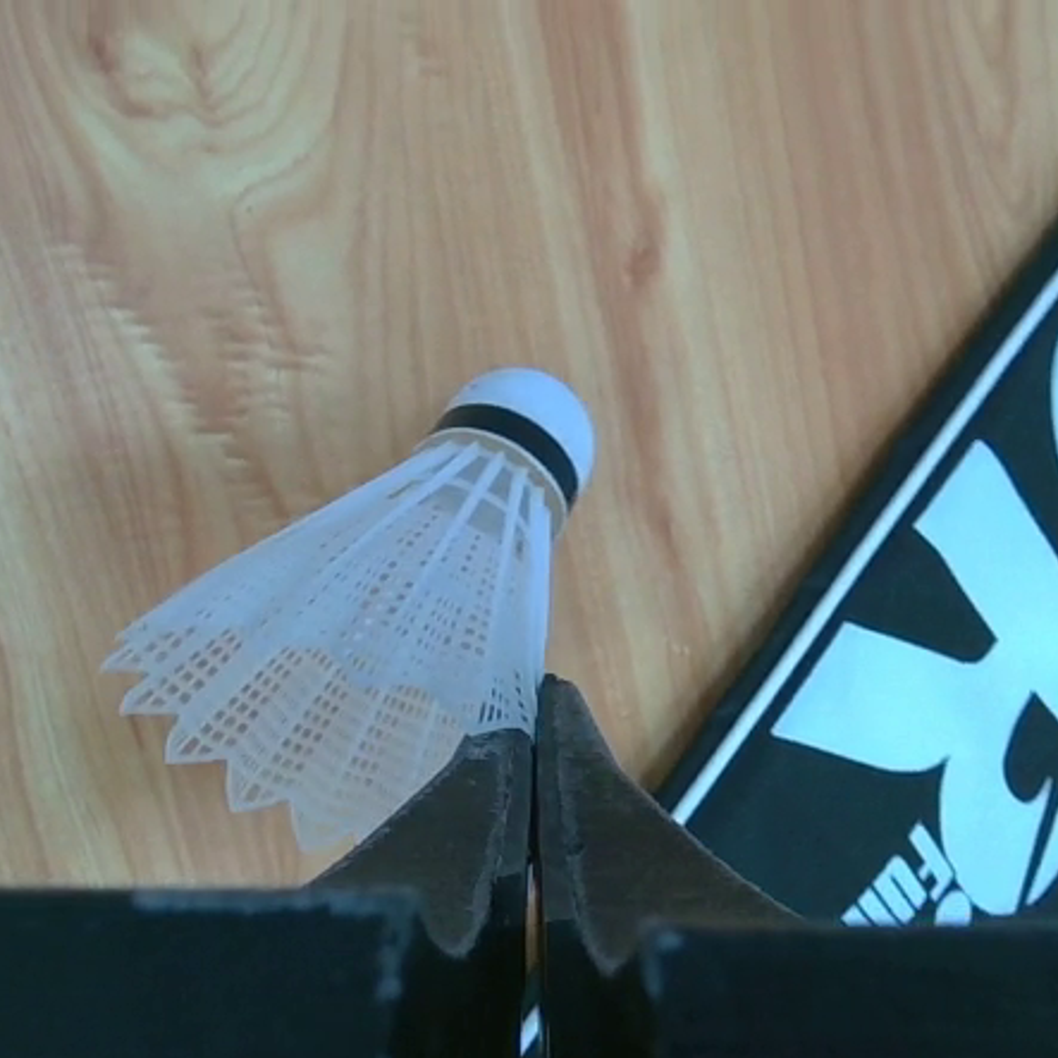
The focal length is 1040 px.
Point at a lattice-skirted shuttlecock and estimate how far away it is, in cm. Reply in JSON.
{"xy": [345, 650], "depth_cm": 15.3}
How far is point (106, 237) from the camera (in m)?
0.178
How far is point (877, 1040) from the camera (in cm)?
3.1
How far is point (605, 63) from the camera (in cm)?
21.3
